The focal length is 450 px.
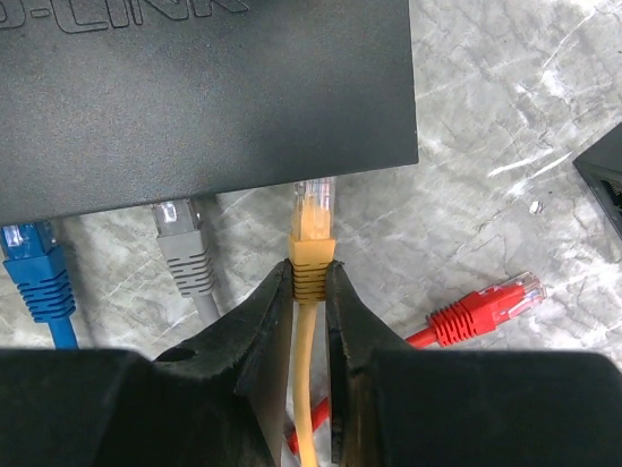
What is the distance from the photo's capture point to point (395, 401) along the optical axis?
0.106 feet

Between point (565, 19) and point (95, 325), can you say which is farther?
point (95, 325)

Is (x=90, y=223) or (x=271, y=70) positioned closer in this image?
(x=271, y=70)

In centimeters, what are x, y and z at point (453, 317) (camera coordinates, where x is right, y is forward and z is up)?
(5.1, 15.9, -3.0)

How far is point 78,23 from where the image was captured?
4.11 inches

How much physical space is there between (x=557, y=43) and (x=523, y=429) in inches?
5.83

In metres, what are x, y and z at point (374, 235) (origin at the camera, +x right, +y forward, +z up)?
(0.022, 0.156, -0.001)

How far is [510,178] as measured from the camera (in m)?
0.154

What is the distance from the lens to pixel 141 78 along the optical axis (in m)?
0.110

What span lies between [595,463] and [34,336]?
0.173m

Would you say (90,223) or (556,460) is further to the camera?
(90,223)

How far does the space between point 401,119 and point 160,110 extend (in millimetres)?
63

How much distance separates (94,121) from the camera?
0.368 feet

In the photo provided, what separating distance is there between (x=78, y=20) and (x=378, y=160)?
82 mm

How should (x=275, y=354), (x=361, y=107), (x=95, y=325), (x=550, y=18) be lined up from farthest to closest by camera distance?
(x=95, y=325)
(x=550, y=18)
(x=361, y=107)
(x=275, y=354)

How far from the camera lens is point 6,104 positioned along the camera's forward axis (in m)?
0.109

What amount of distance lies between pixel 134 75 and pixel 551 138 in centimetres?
13.4

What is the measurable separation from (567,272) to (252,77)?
138 mm

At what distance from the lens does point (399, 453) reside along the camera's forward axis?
3.0cm

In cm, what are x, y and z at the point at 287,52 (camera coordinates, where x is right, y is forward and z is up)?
(-0.6, 11.1, 4.5)

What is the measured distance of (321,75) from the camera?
0.113 m

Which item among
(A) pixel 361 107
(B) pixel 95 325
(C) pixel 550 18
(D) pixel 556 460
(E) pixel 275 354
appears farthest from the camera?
(B) pixel 95 325

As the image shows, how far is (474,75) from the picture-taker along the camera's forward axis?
14.1 centimetres
